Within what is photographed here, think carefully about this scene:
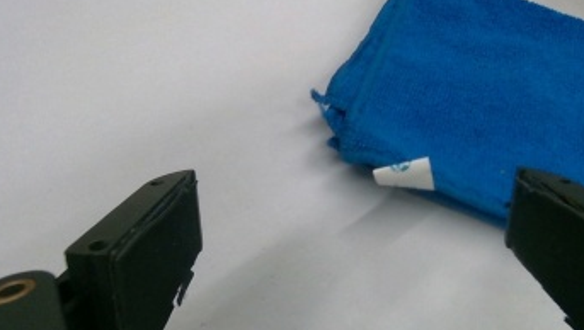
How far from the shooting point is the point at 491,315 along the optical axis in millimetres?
133

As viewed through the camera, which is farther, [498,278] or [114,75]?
[114,75]

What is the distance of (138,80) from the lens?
0.189m

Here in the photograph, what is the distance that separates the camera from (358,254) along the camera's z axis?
0.144 m

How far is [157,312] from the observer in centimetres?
7.5

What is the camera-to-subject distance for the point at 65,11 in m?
0.215

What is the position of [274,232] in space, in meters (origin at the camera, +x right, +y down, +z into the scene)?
(-0.007, 0.027, 0.148)

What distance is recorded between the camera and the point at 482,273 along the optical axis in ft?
0.464

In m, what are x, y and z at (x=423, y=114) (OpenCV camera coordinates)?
(0.061, -0.023, 0.168)

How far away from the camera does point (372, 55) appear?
0.606 ft

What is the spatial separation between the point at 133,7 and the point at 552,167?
0.779 feet

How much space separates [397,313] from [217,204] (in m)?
0.081

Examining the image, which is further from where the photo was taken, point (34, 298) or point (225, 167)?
point (225, 167)

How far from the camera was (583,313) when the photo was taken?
0.226 feet

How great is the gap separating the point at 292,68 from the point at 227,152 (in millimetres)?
62

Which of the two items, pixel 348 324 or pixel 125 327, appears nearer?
pixel 125 327

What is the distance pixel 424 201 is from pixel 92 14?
0.205 m

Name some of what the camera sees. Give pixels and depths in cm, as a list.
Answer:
- small white tag (406, 172): 14.6 cm
